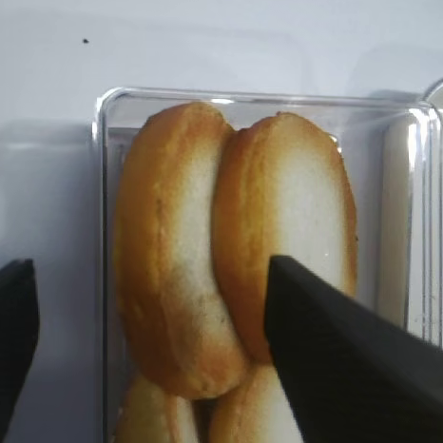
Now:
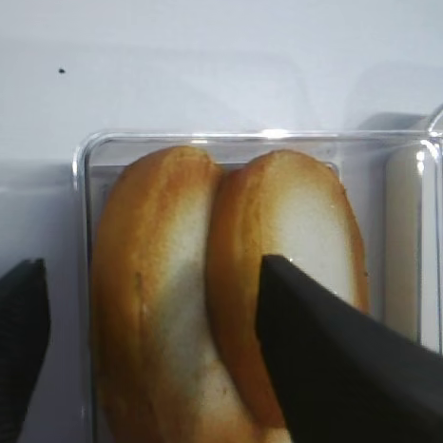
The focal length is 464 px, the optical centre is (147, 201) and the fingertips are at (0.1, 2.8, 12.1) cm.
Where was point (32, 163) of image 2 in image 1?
[55, 122]
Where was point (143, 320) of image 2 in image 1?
[161, 241]
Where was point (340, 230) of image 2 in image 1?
[335, 194]
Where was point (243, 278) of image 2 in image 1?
[246, 219]
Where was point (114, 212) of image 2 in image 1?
[140, 148]
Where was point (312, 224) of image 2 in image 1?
[310, 183]
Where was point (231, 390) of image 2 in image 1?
[228, 321]
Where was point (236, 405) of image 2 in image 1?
[231, 335]
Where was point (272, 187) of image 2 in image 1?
[276, 144]
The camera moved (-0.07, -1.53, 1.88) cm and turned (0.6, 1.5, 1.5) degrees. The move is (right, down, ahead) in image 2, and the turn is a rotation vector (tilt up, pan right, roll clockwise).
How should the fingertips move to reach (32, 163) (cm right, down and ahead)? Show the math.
Same point in image 1: (55, 122)
Lens distortion: small
Without the rotation = (55, 122) rotated by (-0.6, -1.5, -1.5) degrees = (40, 129)
Shift in y = 129 − 163 = -34 px
Pixels from centre = 129 − 201 = -72 px
Depth = (focal length × move down − pixels from centre × move ahead) / shift = (464 × (-1.53) − (-72) × 1.88) / (-34) = (-709.92 − (-135.36)) / (-34) = -574.56 / (-34) = 16.9 cm
Right of the camera = (x − centre x) × depth / focal length = (32 − 147) × 16.9 / 464 = -4.2 cm
Down from the camera = (y − centre y) × depth / focal length = (163 − 201) × 16.9 / 464 = -1.4 cm
Offset = (right, down, depth) − fingertips = (-4.2, -1.4, 16.9) − (0.1, 2.8, 12.1) = (-4.3, -4.2, 4.8) cm
Would closing now pinch that exact spot? no
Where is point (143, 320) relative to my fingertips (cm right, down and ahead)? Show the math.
Same point in image 1: (161, 241)
Lens distortion: small
Without the rotation = (161, 241) rotated by (-0.6, -1.5, -1.5) degrees = (150, 246)
Shift in y = 246 − 320 = -74 px
Pixels from centre = 246 − 201 = 45 px
Depth = (focal length × move down − pixels from centre × move ahead) / shift = (464 × (-1.53) − 45 × 1.88) / (-74) = (-709.92 − 84.6) / (-74) = -794.52 / (-74) = 10.7 cm
Right of the camera = (x − centre x) × depth / focal length = (143 − 147) × 10.7 / 464 = -0.1 cm
Down from the camera = (y − centre y) × depth / focal length = (320 − 201) × 10.7 / 464 = 2.7 cm
Offset = (right, down, depth) − fingertips = (-0.1, 2.7, 10.7) − (0.1, 2.8, 12.1) = (-0.2, -0.1, -1.4) cm
Would closing now pinch that exact spot? yes
